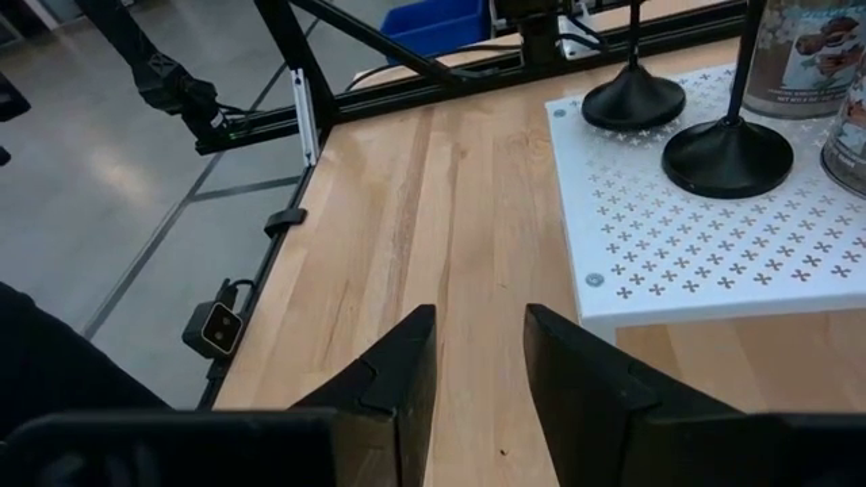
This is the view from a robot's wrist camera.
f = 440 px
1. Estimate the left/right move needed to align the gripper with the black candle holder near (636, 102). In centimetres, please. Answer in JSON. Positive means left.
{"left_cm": -13.3}
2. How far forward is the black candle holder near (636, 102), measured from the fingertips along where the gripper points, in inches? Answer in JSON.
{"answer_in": 9.3}
